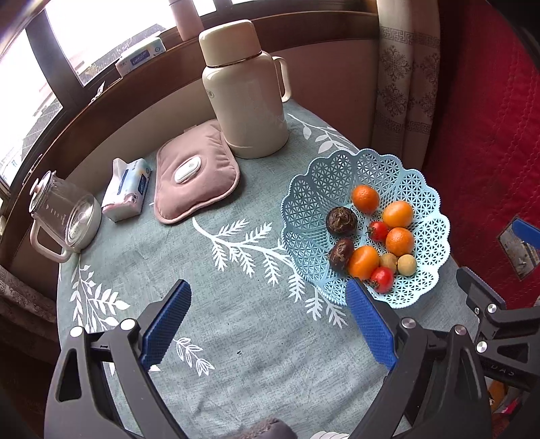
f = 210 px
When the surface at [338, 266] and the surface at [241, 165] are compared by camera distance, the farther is the surface at [241, 165].
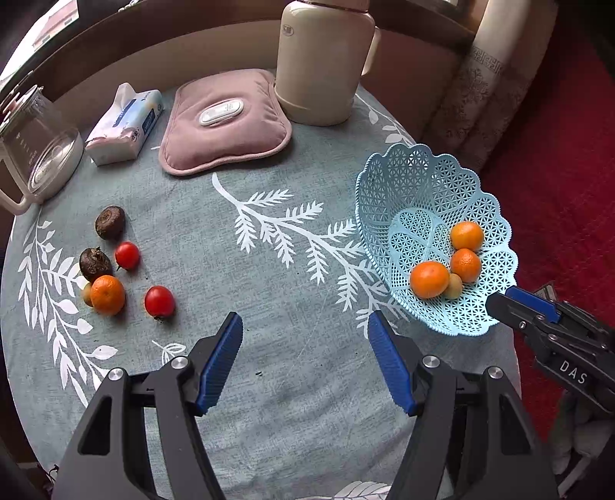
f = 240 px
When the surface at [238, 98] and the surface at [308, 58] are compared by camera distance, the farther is the surface at [238, 98].
